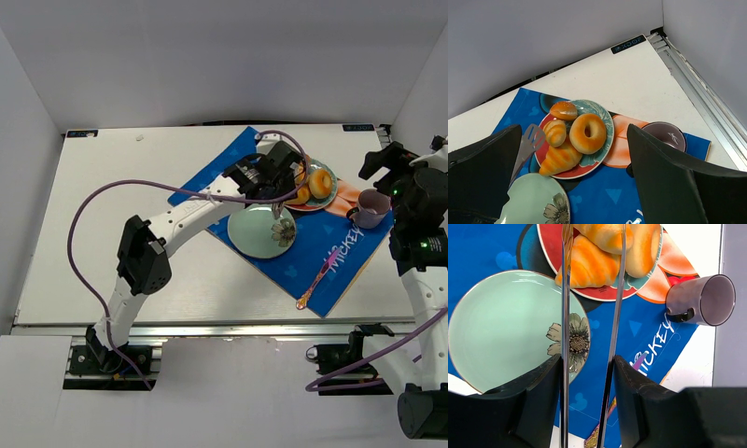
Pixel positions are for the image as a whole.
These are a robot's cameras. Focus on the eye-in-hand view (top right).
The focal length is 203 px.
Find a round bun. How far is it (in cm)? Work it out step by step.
Position in the image: (563, 110)
Opposite edges: (550, 108), (577, 113)
Apparent size = sqrt((577 - 550)**2 + (113 - 108)**2) = 27 px
Actual size ~ 6.9 cm
Distance = focal length * actual size / apparent size = 203 * 6.9 / 27 = 51.9 cm
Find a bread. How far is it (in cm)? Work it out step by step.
Position in the image: (559, 159)
Opposite edges: (558, 147), (563, 172)
Apparent size = sqrt((563 - 558)**2 + (172 - 147)**2) = 25 px
Actual size ~ 5.8 cm
Distance = focal length * actual size / apparent size = 203 * 5.8 / 25 = 47.1 cm
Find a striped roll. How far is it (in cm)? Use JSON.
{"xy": [555, 133], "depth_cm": 44.2}
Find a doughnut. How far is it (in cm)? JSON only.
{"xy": [588, 133], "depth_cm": 45.9}
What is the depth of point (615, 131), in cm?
48.9
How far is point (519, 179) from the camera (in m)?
0.503
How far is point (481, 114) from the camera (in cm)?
71.9
